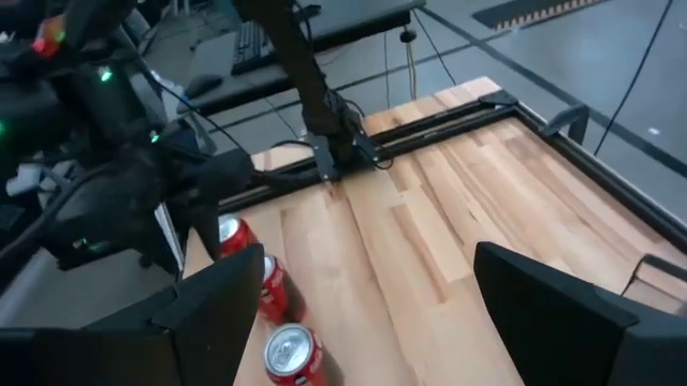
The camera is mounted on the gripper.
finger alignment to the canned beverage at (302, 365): left: 4.9 centimeters; down: 22.6 centimeters
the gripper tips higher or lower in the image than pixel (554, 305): higher
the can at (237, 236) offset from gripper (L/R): left: 16.2 centimeters
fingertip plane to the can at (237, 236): 36.1 centimeters
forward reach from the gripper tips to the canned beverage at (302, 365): 17.0 centimeters
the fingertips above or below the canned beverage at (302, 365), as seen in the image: above
